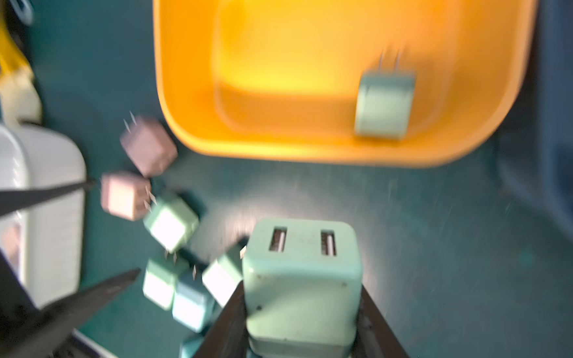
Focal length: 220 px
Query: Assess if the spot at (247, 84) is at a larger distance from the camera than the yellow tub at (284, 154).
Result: yes
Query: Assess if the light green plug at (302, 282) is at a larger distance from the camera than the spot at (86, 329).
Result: no
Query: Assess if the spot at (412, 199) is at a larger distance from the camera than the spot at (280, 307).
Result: yes
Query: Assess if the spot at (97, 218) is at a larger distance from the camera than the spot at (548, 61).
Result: yes
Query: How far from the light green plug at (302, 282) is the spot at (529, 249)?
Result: approx. 22.3 cm
